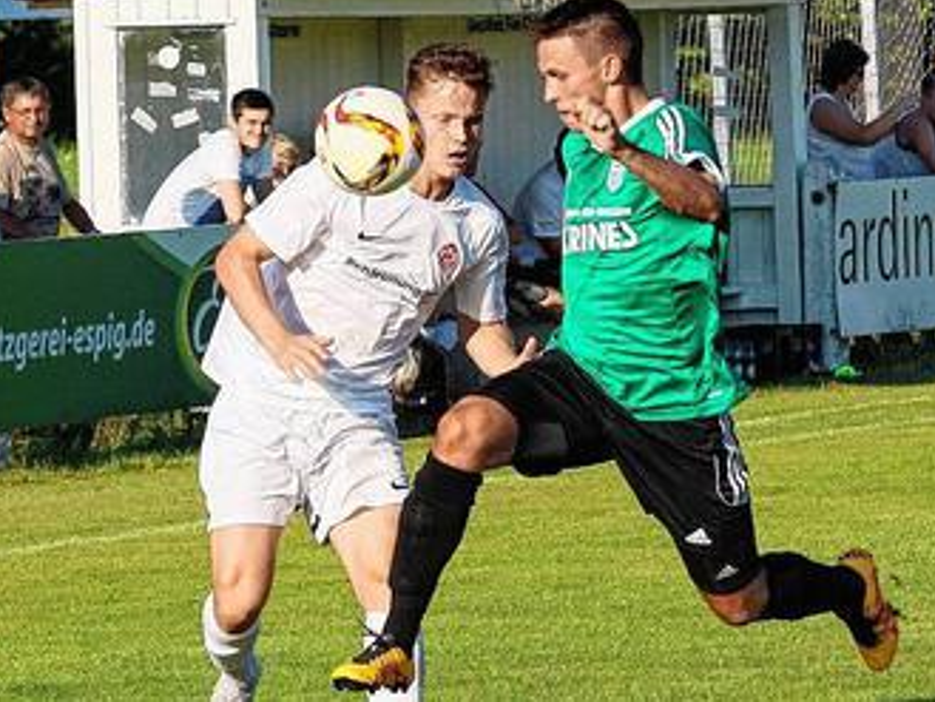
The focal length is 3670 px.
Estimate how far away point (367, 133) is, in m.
9.23
